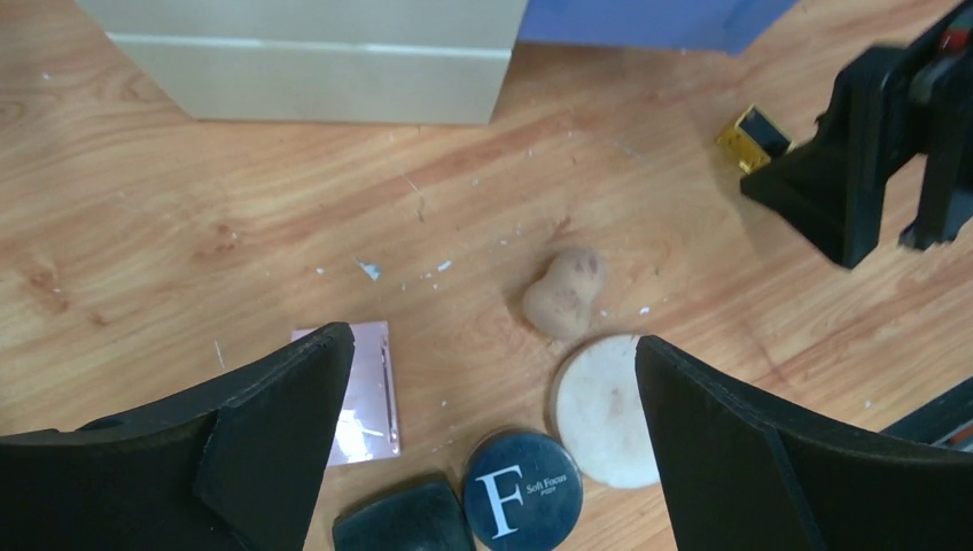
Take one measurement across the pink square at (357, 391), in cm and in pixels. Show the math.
Physical span ≈ 7.3 cm
Edges: (350, 323), (364, 460)
Span in the image = √((364 - 350)² + (460 - 323)²) = 138 px
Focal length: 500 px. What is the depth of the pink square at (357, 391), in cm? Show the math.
Distance from the camera = focal length × physical span / span in the image = 500 × 7.3 / 138 = 26.4 cm
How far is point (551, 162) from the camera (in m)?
0.308
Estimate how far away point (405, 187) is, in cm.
29.3
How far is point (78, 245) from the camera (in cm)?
26.3
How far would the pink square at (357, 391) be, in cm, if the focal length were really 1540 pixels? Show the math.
Distance from the camera = focal length × physical span / span in the image = 1540 × 7.3 / 138 = 81.5 cm
